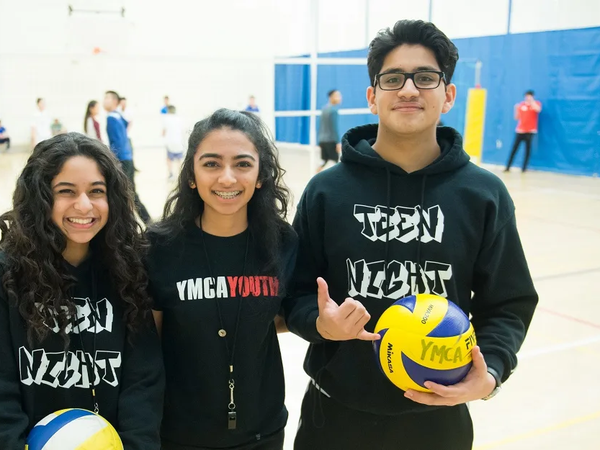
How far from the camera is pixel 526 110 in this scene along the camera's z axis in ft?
47.0

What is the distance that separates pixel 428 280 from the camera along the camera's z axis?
5.99 ft

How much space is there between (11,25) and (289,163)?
10715mm

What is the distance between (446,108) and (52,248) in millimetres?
1317

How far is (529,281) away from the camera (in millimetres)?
1819

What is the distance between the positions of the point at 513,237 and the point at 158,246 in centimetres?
110

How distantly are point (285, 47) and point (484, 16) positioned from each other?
8.79 meters

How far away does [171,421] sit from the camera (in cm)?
187

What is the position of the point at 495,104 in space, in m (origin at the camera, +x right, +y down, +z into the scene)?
(5.08, -3.14, 15.99)

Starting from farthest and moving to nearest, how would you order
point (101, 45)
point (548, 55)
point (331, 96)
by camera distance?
point (101, 45) > point (548, 55) > point (331, 96)

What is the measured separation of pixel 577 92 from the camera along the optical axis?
13965mm

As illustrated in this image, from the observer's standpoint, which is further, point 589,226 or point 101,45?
point 101,45

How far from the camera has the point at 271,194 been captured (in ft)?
6.60

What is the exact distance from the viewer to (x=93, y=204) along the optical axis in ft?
5.84

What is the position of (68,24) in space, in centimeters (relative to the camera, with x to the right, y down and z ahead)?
(-784, -680, 1962)

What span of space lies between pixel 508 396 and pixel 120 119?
6.48 meters

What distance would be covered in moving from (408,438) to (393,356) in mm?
322

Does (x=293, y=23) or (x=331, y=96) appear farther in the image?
(x=293, y=23)

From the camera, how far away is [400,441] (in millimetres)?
1838

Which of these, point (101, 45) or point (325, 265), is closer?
point (325, 265)

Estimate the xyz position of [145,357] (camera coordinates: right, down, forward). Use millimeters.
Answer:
(-470, 404, 1781)

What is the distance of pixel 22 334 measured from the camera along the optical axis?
1.66m

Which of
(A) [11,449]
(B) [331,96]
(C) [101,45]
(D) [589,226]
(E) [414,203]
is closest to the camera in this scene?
(A) [11,449]
